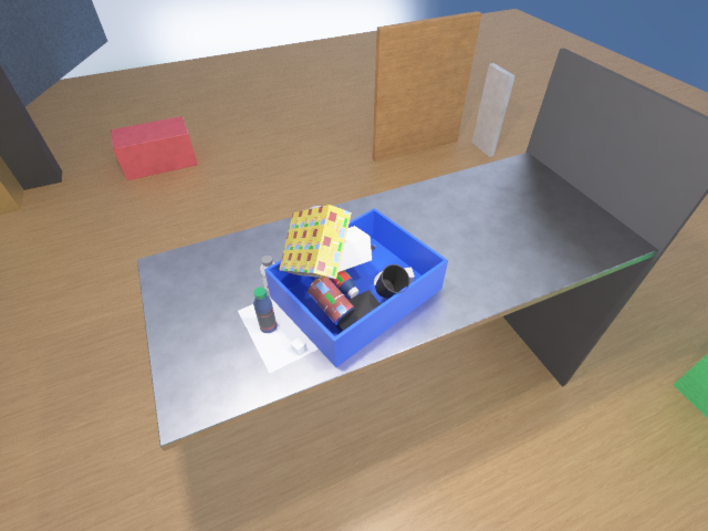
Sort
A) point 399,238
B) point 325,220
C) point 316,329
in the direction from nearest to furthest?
point 325,220 → point 316,329 → point 399,238

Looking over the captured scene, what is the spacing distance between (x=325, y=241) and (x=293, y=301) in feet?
0.650

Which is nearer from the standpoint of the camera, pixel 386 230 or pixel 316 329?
pixel 316 329

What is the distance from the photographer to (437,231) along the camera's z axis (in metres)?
1.424

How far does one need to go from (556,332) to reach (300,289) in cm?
129.4

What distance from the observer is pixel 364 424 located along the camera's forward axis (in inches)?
74.11

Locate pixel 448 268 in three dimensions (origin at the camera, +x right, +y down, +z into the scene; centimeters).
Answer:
(29.1, 0.9, 130.8)

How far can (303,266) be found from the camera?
1.015 m

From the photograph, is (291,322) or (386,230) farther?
(386,230)

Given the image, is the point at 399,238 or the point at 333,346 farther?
the point at 399,238

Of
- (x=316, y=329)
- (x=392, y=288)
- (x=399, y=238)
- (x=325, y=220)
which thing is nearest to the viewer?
(x=325, y=220)

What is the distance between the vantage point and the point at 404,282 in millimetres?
1121

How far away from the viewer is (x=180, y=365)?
1.077 meters

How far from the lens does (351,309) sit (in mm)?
1080

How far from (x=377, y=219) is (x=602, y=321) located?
3.367 feet

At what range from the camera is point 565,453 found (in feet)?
5.892

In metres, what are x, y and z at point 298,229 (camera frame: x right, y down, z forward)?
(-0.145, -0.093, 1.101)

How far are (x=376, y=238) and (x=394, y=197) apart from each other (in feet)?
0.814

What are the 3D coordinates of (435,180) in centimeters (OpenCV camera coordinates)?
(31.0, -32.3, 162.3)

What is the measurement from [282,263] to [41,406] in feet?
5.292

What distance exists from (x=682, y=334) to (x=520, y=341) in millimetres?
849

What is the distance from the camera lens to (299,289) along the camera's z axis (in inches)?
49.04

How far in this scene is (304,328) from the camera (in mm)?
1112
